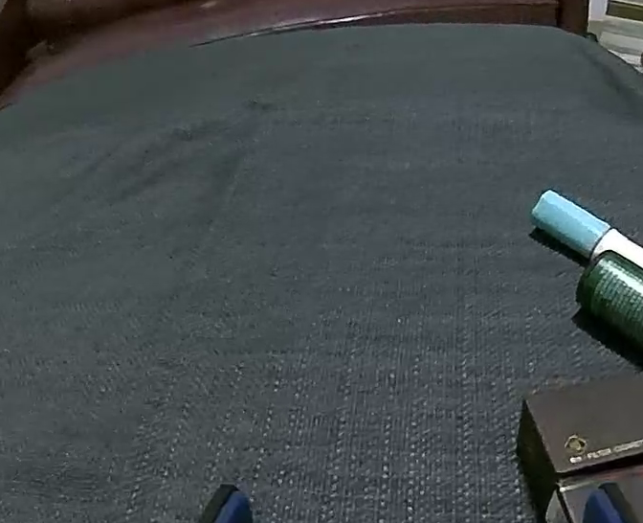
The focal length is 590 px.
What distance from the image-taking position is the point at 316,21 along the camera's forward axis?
1.498 metres

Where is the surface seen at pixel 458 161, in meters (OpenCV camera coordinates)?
(0.064, -0.049, 0.276)

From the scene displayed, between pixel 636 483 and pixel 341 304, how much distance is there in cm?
12.1

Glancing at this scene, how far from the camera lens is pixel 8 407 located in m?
0.192

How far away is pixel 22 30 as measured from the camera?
1.652 meters

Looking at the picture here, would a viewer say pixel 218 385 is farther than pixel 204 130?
No

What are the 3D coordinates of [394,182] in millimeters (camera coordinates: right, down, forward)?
(32, -36, 266)

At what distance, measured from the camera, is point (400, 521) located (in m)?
0.138

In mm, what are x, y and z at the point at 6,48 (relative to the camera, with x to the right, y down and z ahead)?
(-979, -671, 1542)

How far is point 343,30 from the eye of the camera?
0.501 meters

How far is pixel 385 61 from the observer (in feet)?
1.422

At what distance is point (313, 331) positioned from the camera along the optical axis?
19.8 centimetres

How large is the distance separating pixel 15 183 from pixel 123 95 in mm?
134

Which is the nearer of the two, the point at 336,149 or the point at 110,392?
the point at 110,392

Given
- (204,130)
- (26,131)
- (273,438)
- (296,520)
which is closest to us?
(296,520)

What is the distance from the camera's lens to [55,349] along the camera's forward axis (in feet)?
0.695

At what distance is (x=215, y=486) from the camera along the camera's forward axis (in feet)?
0.509

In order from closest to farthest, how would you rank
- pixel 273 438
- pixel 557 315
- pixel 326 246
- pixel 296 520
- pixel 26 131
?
pixel 296 520
pixel 273 438
pixel 557 315
pixel 326 246
pixel 26 131

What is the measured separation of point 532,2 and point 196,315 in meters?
1.635

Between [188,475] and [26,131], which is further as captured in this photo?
[26,131]

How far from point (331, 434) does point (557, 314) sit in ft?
0.286

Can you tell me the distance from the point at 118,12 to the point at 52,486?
1924 millimetres

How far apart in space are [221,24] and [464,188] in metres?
1.501
